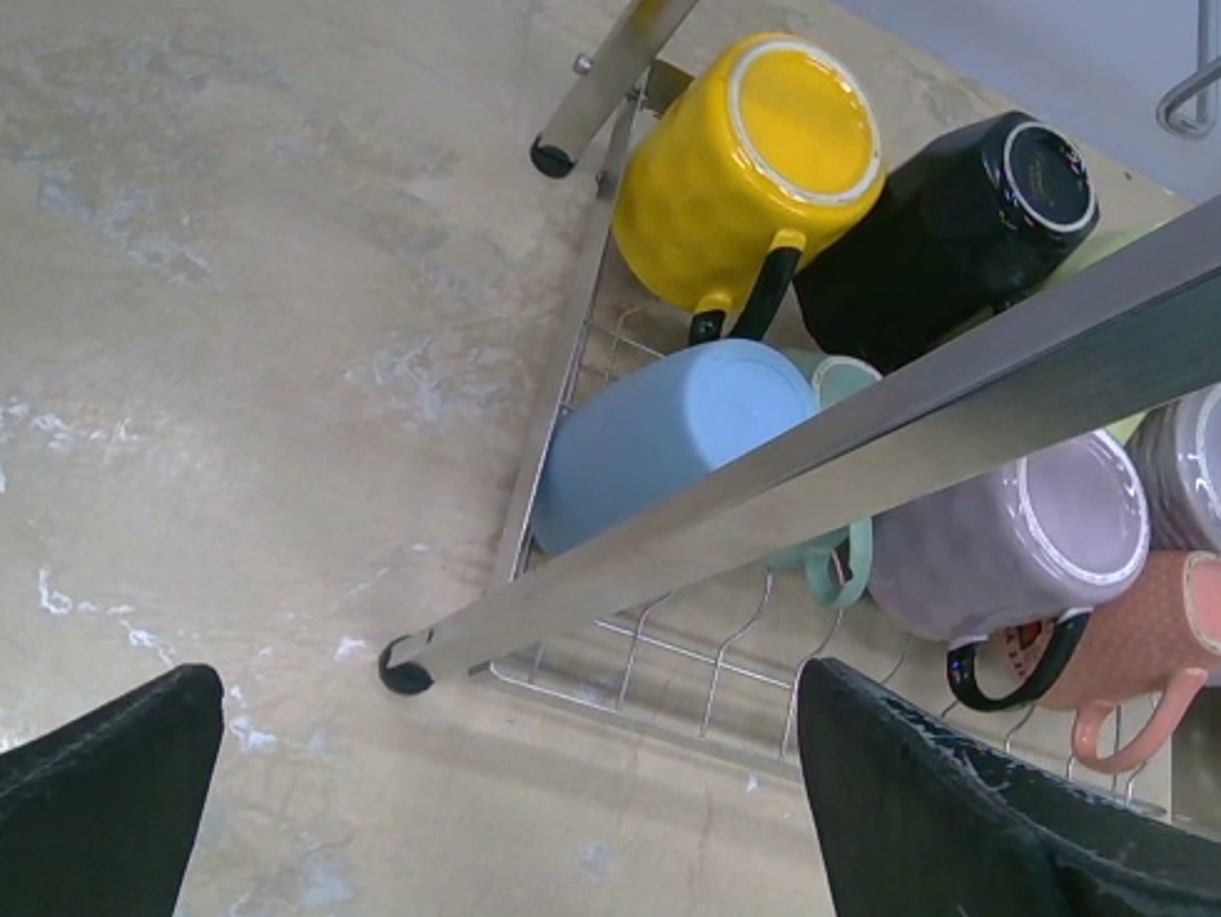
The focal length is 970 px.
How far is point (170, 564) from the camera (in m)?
0.37
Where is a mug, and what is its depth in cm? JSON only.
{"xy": [756, 168], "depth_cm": 35.3}
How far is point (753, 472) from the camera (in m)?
0.17
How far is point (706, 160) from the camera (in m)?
0.36
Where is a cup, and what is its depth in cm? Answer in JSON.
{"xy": [1037, 536], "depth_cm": 36.2}
